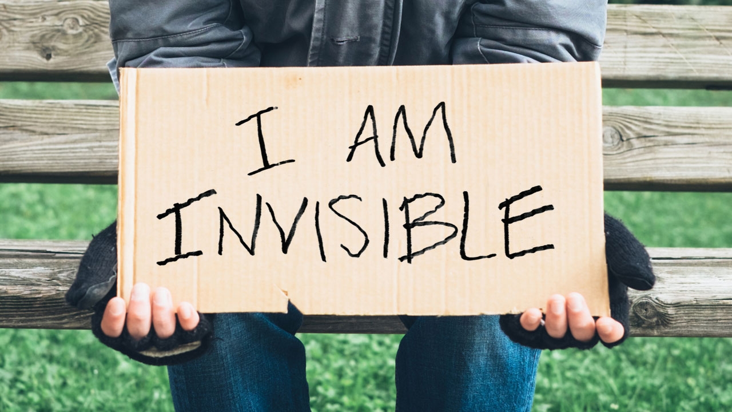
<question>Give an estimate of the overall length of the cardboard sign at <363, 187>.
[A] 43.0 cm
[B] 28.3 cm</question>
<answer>[A]</answer>
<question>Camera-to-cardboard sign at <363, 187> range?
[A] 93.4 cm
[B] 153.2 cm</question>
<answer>[A]</answer>
